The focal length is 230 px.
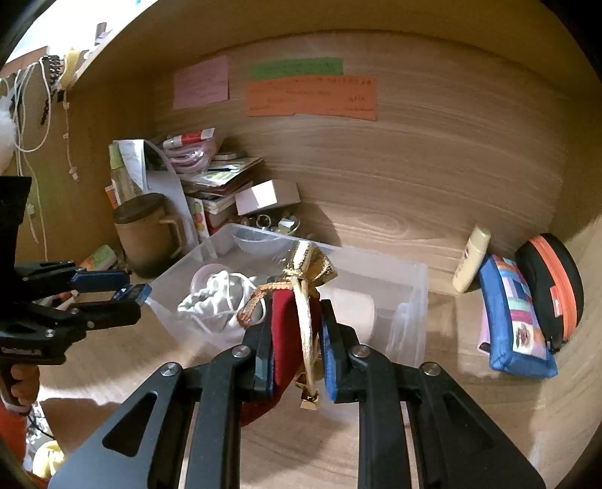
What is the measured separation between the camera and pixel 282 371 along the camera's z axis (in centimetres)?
8.0

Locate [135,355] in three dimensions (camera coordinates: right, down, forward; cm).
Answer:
(-19.4, 12.7, 20.5)

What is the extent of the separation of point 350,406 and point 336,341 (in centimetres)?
14.2

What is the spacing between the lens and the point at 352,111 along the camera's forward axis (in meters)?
0.266

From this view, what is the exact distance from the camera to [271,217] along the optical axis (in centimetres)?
34.1

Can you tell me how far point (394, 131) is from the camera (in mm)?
258

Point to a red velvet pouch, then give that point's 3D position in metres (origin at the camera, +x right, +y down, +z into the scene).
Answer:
(287, 339), at (-0.004, 0.036, 0.087)

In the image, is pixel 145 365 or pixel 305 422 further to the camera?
pixel 145 365

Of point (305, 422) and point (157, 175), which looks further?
point (157, 175)

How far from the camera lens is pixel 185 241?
0.327 m

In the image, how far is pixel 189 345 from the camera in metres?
0.215

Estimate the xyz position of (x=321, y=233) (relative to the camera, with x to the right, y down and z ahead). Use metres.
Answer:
(0.040, -0.026, 0.385)

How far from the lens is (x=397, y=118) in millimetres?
247

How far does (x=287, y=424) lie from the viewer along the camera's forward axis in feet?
0.528

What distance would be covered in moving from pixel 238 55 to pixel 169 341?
42.6 cm

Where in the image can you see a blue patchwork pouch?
(511, 319)

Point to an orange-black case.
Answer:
(553, 286)

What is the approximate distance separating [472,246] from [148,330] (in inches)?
17.33

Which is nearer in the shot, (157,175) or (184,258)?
(184,258)

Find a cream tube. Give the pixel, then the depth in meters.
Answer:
(472, 259), 0.250 meters

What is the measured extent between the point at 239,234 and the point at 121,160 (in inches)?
9.95
